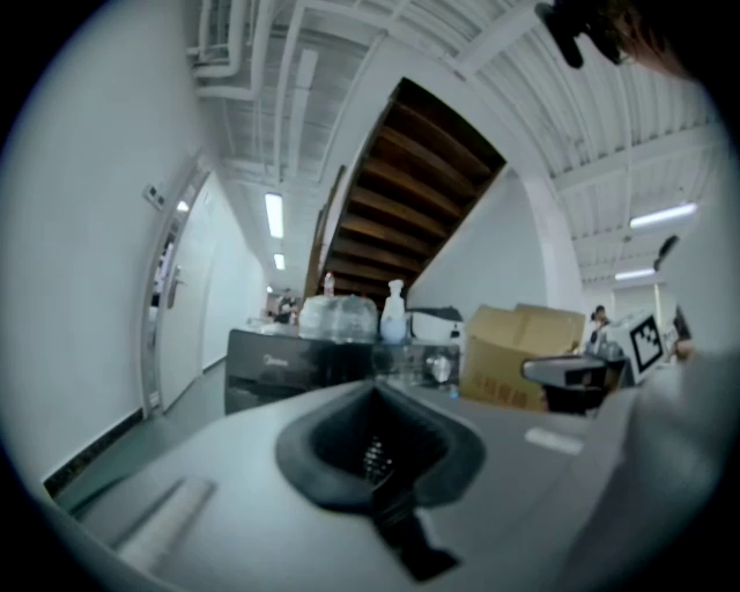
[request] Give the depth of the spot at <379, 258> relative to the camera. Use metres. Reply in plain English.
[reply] In this image, the depth of the spot at <379, 258> is roughly 1.92 metres.
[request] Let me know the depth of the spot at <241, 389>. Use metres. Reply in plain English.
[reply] In camera coordinates, the spot at <241, 389> has a depth of 0.27 metres.
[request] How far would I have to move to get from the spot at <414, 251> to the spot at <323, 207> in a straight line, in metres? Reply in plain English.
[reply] The distance separating the spot at <414, 251> and the spot at <323, 207> is roughly 1.34 metres.
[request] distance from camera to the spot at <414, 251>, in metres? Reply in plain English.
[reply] The range from the camera to the spot at <414, 251> is 2.01 metres.
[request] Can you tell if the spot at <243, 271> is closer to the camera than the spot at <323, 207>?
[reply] no
